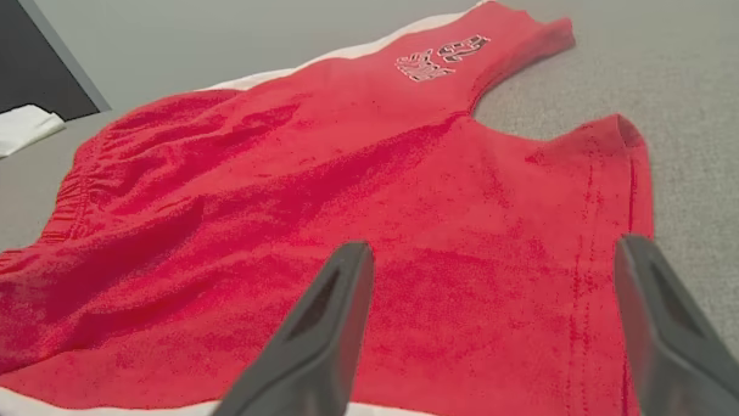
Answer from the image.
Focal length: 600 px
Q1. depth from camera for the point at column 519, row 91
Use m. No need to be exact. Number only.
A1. 0.31

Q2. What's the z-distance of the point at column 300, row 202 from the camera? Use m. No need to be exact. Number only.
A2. 0.28

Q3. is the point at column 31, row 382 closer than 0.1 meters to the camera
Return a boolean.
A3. False

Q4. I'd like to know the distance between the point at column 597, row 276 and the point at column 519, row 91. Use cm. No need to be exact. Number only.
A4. 15

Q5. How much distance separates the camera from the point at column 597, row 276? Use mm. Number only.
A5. 187

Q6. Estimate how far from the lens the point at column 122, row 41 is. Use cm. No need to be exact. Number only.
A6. 90

